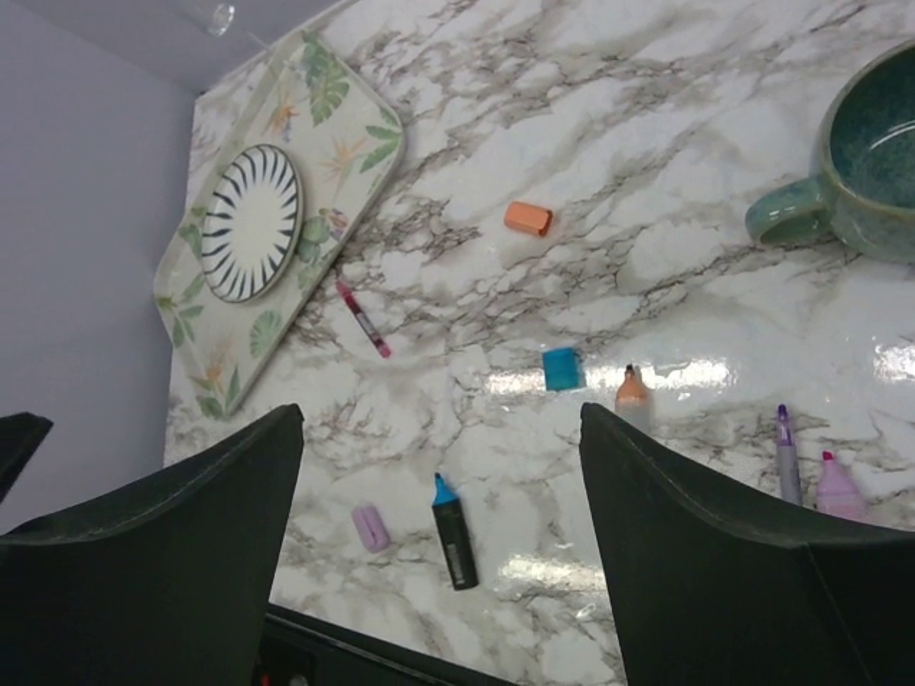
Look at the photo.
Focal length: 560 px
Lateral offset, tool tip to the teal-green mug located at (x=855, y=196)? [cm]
20.2 to the right
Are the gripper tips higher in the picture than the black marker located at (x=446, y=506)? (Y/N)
Y
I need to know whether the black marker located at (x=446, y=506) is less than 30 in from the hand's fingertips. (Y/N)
Y
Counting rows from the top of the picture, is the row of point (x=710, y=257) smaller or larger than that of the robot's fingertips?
smaller
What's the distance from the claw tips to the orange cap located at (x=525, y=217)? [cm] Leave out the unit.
35.0
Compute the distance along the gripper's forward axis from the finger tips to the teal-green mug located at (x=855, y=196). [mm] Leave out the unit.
151
